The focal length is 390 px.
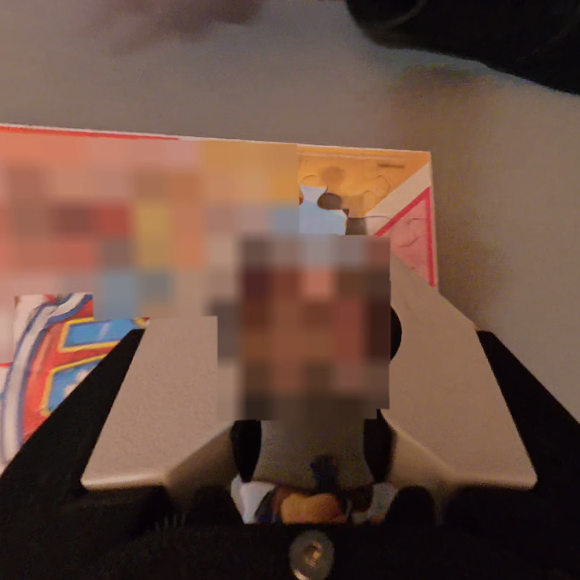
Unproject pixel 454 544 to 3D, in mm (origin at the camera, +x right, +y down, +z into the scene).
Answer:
(22, 34, 50)

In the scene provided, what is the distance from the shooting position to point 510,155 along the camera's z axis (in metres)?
0.19

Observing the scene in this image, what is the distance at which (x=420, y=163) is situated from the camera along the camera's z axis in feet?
0.63

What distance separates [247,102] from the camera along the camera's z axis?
20.4cm

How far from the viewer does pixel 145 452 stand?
6.9cm

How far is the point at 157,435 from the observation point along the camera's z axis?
0.07 m

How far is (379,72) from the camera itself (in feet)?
0.69

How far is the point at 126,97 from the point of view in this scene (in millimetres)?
206

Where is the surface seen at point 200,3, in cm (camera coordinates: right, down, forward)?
(-4.8, -16.1, 22.4)

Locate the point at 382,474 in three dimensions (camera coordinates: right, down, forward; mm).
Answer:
(19, 37, 77)

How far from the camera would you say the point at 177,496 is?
65 mm

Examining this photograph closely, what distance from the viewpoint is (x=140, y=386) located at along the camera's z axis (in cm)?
8.1
